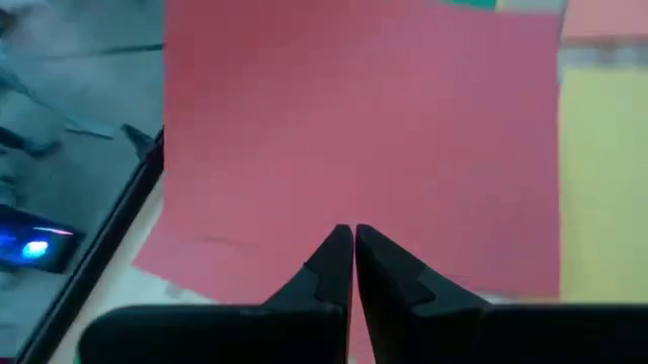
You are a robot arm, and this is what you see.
From where this photo was taken, how far away is point (380, 276)?
Options: 3.0 inches | 1.5 inches | 5.9 inches | 0.7 inches
3.0 inches
What's the range from the camera to point (499, 166)?
Options: 17.1 inches | 9.4 inches
9.4 inches
For the log: distance between point (627, 35) and point (380, 276)?
Options: 74.3 inches | 21.9 inches | 40.3 inches | 11.9 inches
11.9 inches
depth of point (527, 266)
Options: 8.2 inches | 2.7 inches | 4.7 inches
8.2 inches
What's the range from the camera to point (511, 270)?
Options: 24.1 inches | 14.1 inches | 8.3 inches
8.3 inches
